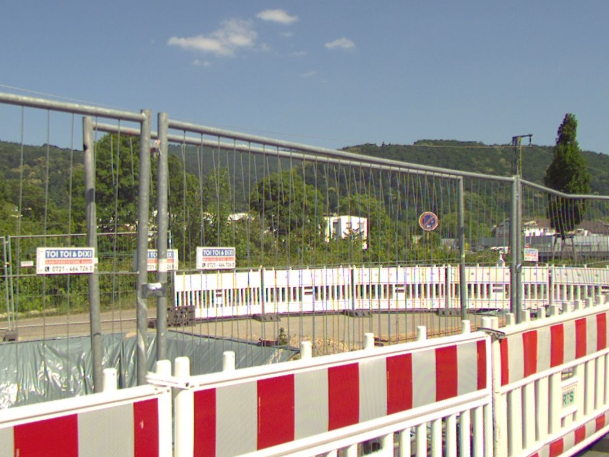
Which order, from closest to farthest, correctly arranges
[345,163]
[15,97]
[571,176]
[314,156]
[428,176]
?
1. [15,97]
2. [314,156]
3. [345,163]
4. [428,176]
5. [571,176]

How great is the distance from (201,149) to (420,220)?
19.7 metres

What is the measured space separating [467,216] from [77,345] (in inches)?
344

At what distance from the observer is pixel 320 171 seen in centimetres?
337

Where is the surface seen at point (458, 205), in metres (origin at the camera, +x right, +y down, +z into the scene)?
(1.14, -0.16, 5.20)

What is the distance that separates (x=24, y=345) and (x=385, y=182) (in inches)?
380

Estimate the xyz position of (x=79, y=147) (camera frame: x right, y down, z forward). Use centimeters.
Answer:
(-82, -28, 226)

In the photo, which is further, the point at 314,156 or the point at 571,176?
the point at 571,176

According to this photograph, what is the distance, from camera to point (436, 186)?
4.95m

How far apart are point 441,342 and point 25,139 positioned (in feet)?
29.6

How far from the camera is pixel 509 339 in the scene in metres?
11.1

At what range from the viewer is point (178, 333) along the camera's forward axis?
40.0ft

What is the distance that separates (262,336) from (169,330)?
2351 mm

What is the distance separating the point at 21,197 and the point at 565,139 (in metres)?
25.8

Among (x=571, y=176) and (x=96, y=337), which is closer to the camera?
(x=96, y=337)

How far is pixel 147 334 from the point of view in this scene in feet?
39.8

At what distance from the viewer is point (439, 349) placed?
9.96 meters

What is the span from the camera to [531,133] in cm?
5024

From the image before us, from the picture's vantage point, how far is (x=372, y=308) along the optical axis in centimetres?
1577

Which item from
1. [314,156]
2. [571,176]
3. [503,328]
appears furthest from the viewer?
[571,176]

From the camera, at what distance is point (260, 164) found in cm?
291

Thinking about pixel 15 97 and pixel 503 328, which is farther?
pixel 503 328

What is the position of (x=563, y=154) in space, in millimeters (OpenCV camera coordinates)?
(9187, -2558, 25585)
